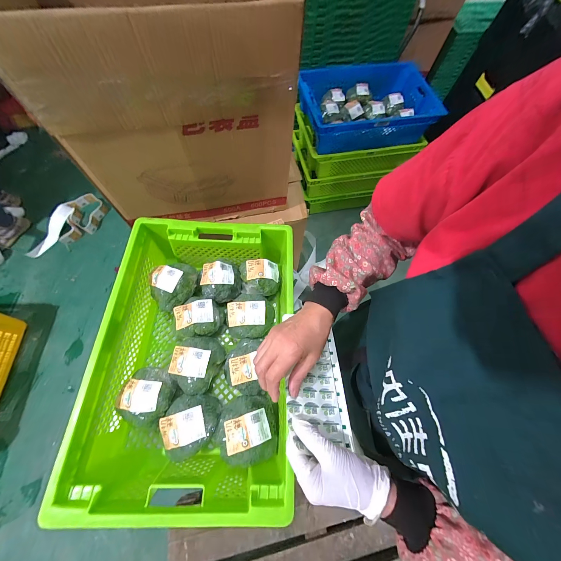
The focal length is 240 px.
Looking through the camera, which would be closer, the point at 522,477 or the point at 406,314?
the point at 522,477

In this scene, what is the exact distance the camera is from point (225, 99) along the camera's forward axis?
1.657 ft

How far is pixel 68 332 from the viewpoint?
46.43 inches

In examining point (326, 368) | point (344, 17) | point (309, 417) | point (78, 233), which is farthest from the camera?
point (78, 233)

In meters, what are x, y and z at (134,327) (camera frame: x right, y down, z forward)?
(-0.367, 0.117, 0.595)

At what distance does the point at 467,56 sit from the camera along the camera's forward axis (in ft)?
4.961

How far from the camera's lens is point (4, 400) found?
40.57 inches

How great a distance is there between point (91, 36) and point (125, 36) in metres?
0.051

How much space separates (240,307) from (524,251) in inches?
20.20

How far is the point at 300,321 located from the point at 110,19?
1.854ft

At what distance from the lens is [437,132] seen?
1079mm

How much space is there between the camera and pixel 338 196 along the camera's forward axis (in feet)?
4.542

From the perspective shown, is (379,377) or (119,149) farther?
(119,149)

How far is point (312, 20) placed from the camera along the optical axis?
963 millimetres

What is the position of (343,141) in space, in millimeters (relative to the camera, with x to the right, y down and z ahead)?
(281, -616, 1051)

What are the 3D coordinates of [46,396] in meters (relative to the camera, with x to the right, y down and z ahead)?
(-1.034, 0.513, 1.046)

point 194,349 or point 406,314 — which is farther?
point 194,349

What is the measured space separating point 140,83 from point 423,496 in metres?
0.785

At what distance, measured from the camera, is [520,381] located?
0.162 meters

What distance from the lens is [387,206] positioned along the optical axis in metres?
0.314

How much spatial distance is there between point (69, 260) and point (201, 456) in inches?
54.61

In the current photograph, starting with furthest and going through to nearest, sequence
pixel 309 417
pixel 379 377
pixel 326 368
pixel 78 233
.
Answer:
pixel 78 233 → pixel 326 368 → pixel 309 417 → pixel 379 377

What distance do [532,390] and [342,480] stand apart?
8.10 inches
